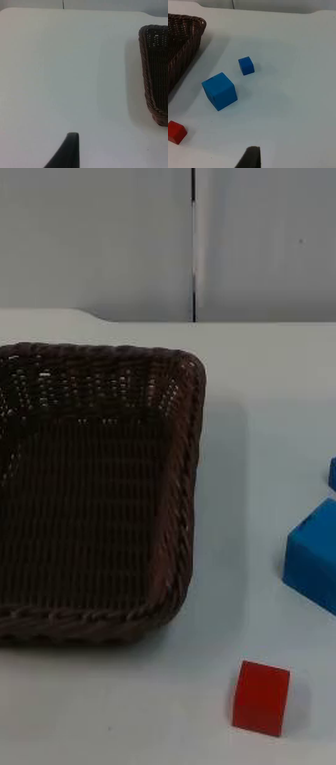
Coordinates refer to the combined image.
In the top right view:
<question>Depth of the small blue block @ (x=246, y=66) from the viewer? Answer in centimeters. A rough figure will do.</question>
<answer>54 centimeters</answer>
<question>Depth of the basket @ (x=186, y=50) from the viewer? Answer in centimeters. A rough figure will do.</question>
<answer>53 centimeters</answer>
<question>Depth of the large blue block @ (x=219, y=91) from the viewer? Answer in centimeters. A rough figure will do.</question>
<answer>46 centimeters</answer>
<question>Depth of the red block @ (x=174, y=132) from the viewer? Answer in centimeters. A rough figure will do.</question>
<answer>43 centimeters</answer>
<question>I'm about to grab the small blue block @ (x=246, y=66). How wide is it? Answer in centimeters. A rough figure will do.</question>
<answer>3 centimeters</answer>
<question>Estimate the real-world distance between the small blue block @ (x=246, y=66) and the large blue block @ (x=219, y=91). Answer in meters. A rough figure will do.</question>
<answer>0.11 meters</answer>
